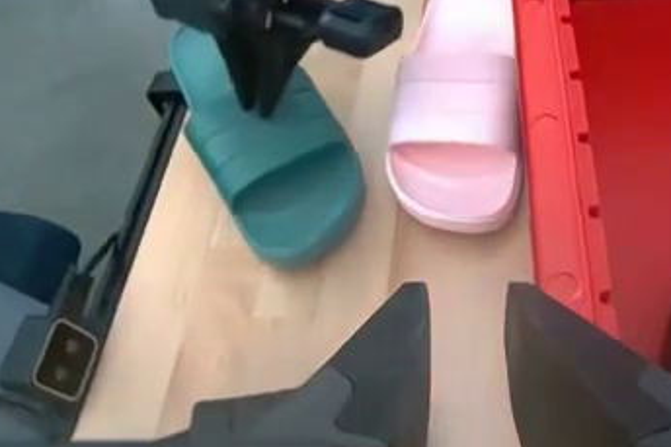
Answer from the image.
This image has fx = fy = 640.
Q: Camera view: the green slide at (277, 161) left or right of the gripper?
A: left
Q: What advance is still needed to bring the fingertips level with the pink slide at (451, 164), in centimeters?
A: roughly 31.7 cm
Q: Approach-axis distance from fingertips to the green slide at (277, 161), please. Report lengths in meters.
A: roughly 0.312 m
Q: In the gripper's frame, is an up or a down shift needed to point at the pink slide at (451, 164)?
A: down
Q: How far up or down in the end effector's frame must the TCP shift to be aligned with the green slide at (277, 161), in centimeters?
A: down: 7.3 cm
